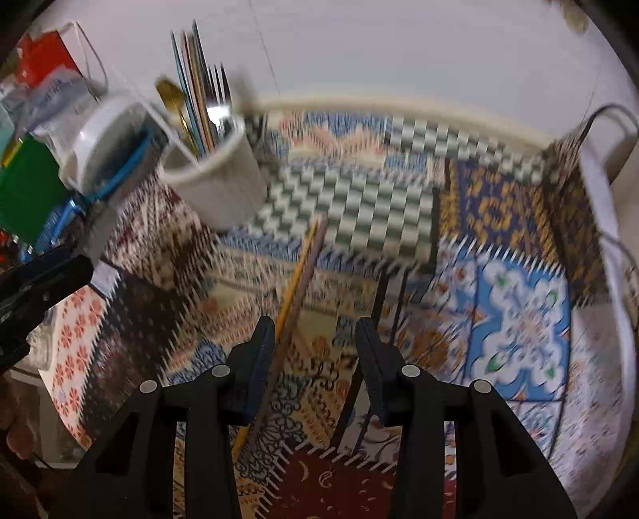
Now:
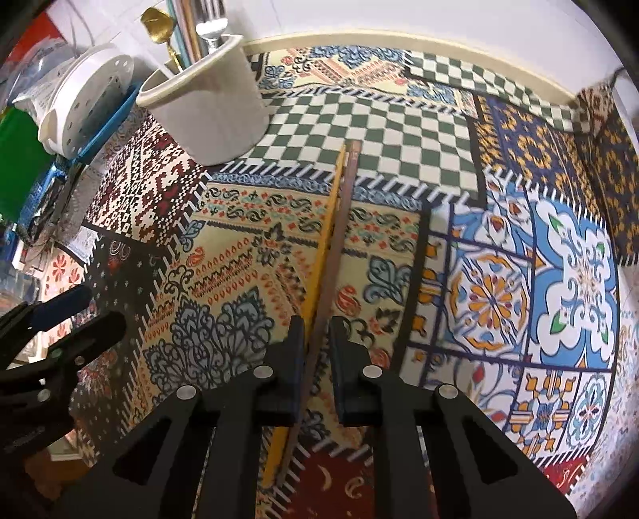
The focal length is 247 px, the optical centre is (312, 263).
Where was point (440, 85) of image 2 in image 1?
[415, 153]
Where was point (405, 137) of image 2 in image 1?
[375, 212]
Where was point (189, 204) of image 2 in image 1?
[203, 263]
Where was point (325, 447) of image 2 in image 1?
[304, 447]
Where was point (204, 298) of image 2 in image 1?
[218, 339]
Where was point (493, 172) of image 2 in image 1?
[448, 241]
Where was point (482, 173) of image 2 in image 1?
[436, 245]
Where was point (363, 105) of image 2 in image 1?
[344, 179]
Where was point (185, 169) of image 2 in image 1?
[197, 228]
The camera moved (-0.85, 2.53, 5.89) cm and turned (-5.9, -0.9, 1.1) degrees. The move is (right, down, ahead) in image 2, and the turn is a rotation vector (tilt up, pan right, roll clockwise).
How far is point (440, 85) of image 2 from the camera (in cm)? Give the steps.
In image 1: (415, 153)
Lens distortion: too large to triangulate
Estimated depth ≈ 18.3 cm
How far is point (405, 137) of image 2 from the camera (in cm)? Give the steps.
In image 1: (375, 212)
Lens distortion: too large to triangulate
Estimated depth ≈ 16.4 cm
